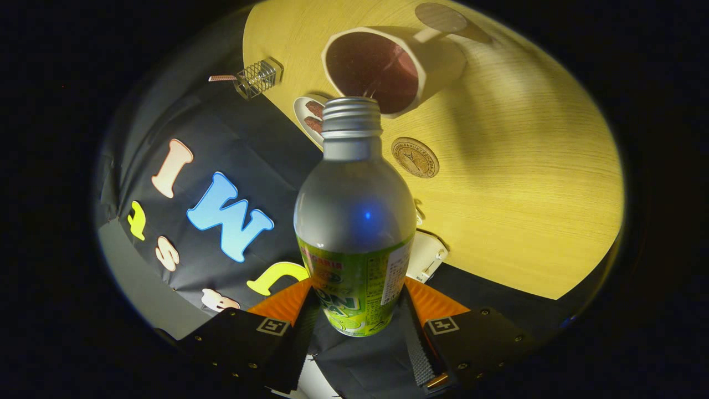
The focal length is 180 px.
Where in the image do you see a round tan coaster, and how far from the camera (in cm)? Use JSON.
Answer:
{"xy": [415, 157], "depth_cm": 28.4}

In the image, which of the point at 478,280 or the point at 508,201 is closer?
the point at 508,201

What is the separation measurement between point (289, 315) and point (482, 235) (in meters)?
0.395

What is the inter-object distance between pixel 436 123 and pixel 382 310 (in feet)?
0.792

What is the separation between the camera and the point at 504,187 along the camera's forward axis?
19.2 cm

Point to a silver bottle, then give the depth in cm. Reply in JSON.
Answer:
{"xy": [354, 221], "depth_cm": 7.1}

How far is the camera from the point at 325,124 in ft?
0.250

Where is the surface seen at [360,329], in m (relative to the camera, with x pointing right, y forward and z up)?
(0.001, 0.109, -0.119)

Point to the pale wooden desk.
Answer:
[526, 183]

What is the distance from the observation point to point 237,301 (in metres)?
0.561

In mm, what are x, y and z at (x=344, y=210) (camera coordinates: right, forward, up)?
(-6, 71, -4)

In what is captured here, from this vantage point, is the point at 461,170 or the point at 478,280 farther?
the point at 478,280

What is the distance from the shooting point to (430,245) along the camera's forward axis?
1.443 ft

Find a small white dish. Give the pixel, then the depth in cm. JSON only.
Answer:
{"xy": [306, 113], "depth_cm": 34.8}

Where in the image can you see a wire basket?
[256, 78]

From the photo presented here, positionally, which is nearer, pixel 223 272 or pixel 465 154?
pixel 465 154

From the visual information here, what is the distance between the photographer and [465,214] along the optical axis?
12.26 inches

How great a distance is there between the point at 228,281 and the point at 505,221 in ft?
3.197

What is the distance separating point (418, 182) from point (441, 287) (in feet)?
2.563

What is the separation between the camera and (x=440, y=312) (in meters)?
0.077

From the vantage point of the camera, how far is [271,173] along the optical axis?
1.988 ft

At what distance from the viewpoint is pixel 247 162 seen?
56.3 cm

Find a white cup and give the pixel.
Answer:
(438, 61)
